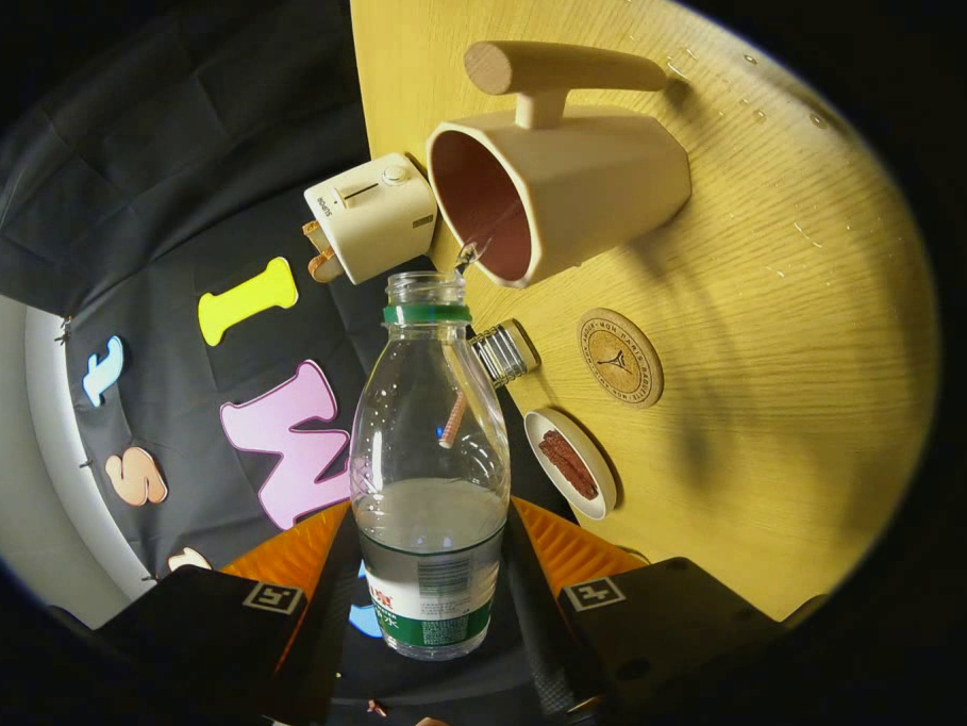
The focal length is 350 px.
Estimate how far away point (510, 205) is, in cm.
16.3
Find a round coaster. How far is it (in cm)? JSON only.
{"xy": [614, 344], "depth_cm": 25.8}
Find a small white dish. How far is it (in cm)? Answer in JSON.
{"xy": [538, 415], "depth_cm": 45.3}
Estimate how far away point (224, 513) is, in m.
0.676
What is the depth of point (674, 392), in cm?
21.3
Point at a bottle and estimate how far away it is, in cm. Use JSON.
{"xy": [430, 434], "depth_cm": 10.5}
